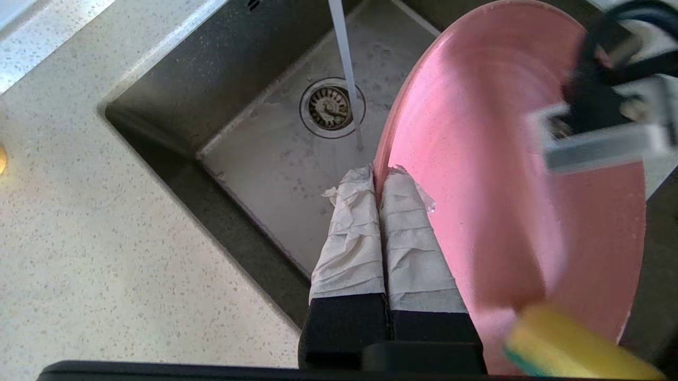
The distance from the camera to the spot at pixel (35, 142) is 39.6cm.
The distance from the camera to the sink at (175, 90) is 48.6cm.
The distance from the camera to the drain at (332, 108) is 66.5cm.
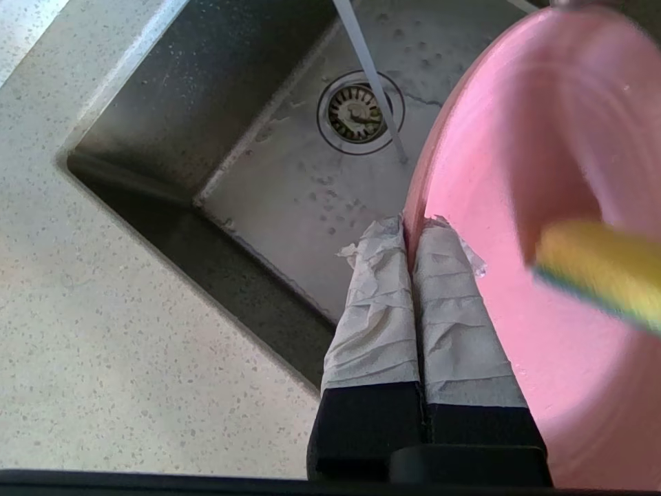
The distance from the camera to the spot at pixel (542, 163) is 18.0cm.
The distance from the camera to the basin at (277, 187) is 64.6cm.
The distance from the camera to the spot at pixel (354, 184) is 62.6cm.
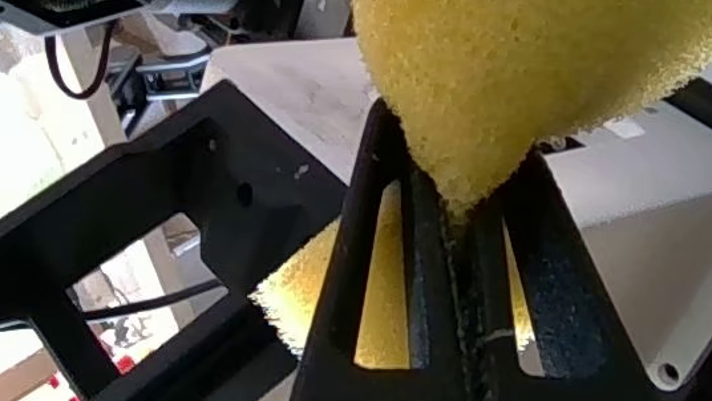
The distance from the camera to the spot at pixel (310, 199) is 26.8cm.
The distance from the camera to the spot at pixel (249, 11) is 62.9cm.
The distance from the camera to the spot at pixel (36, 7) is 51.7cm.
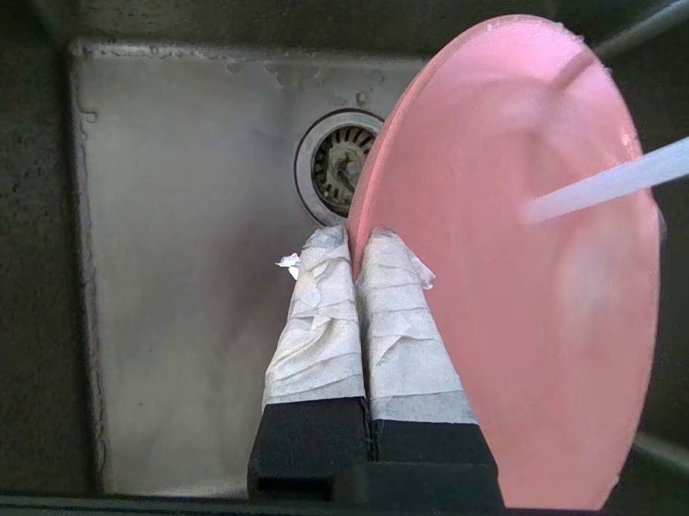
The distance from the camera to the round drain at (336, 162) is 47.4cm.
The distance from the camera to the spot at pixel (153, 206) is 40.2cm.
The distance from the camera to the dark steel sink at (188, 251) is 41.3cm.
